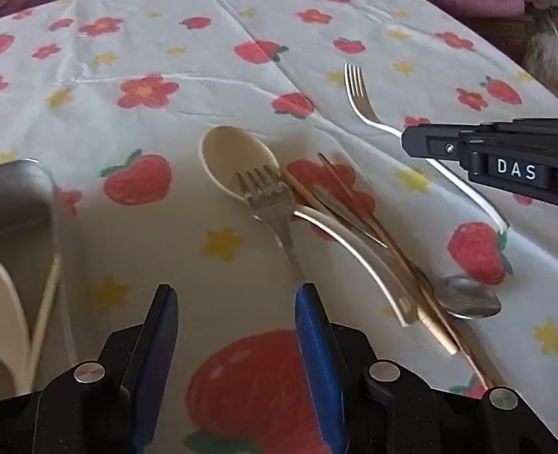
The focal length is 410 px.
- distance camera the surface at [273, 250]
Roughly is fine.
- 24 cm.
- Compare the depth of the surface at [104, 32] and the surface at [506, 126]. Which is farther?
- The surface at [104, 32].
- What's the camera depth reading for the surface at [175, 409]? Roughly is fine.
- 18 cm.
- Estimate, in the real 3D scene, the distance from the surface at [377, 98] to the surface at [175, 409]. Roughly is fine.
- 30 cm.
